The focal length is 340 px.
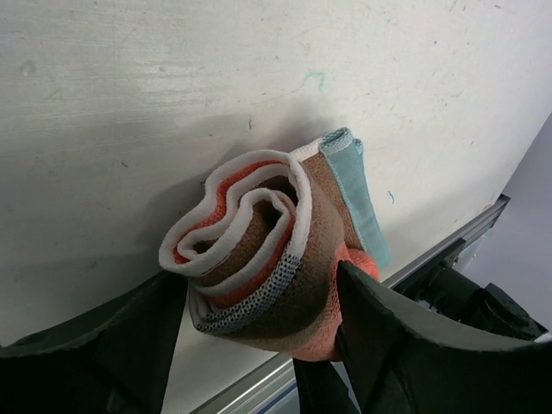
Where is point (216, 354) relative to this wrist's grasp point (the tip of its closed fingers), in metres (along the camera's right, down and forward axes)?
(-0.034, 0.067, 0.065)

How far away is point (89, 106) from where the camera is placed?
0.299 feet

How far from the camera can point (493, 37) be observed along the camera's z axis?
9.35 inches

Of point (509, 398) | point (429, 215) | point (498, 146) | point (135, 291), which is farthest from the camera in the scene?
point (498, 146)

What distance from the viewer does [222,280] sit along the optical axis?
11.1 centimetres

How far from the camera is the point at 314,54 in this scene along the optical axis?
5.31 inches

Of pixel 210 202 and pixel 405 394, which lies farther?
pixel 210 202

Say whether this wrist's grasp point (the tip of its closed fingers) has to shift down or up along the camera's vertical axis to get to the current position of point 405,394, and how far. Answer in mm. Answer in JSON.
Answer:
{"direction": "down", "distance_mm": 17}

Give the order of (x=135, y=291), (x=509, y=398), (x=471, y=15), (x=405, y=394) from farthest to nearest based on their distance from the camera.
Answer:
(x=471, y=15), (x=135, y=291), (x=405, y=394), (x=509, y=398)

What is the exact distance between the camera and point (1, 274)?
9.9 centimetres

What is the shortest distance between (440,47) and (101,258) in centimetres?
20.9

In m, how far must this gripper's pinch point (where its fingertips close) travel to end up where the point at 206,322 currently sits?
0.040

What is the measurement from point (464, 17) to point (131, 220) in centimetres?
21.3

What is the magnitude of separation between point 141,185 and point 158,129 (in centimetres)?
2.1

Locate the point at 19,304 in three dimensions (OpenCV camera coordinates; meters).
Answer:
(-0.085, 0.031, 0.108)

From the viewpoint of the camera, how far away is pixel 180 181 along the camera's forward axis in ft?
0.409

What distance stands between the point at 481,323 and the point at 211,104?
0.454 metres

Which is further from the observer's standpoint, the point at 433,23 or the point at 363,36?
the point at 433,23

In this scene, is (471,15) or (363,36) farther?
(471,15)

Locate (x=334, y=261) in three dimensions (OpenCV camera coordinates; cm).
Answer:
(2.1, 2.1, 13.6)

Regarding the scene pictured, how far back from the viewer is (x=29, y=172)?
0.090 m

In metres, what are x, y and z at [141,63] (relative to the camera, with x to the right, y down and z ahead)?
(-0.040, -0.041, 0.094)

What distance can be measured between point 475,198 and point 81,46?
0.516 m

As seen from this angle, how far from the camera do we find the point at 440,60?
204 millimetres

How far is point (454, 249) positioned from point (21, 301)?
0.533 metres

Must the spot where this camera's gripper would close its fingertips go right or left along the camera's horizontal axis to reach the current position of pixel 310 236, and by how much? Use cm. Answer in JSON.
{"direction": "right", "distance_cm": 1.8}

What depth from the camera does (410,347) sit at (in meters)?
0.071
